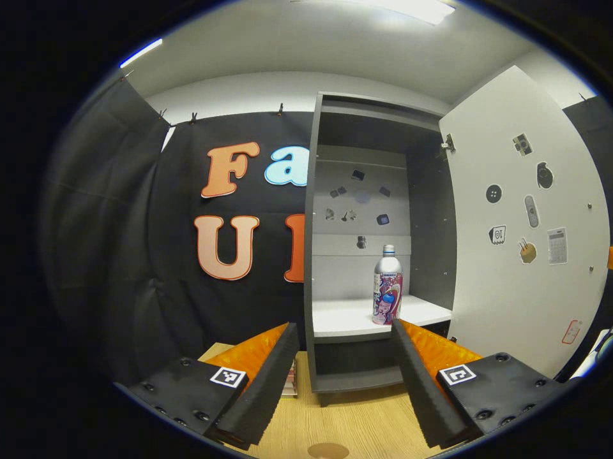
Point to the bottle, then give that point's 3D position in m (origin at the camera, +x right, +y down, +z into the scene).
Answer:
[386, 286], at (0.159, 0.133, 0.375)

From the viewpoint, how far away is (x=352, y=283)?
0.622 metres

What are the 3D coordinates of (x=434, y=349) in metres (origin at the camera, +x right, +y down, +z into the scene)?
(0.071, 0.081, 0.082)

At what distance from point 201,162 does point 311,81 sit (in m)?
0.914

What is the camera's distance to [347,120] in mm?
474

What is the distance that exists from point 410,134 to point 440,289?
0.528 metres

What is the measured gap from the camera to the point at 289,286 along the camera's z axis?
2.605 ft

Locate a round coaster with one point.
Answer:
(327, 450)

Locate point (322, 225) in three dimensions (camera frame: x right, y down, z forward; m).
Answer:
(0.050, -0.015, 0.652)

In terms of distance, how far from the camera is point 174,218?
32.69 inches

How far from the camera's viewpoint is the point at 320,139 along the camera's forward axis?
24.97 inches

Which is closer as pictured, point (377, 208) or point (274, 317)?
point (377, 208)

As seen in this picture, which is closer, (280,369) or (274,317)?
(280,369)

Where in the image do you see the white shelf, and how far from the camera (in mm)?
[343,315], 452 mm

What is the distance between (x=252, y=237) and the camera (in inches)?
32.36

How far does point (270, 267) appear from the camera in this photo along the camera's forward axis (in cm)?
80.4

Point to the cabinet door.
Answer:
(528, 223)

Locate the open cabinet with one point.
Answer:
[315, 254]

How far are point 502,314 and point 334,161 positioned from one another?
0.712 meters

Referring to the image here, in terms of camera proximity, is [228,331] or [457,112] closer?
[457,112]

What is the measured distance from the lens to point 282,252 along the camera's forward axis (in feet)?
2.667

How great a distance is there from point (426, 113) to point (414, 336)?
2.068 ft
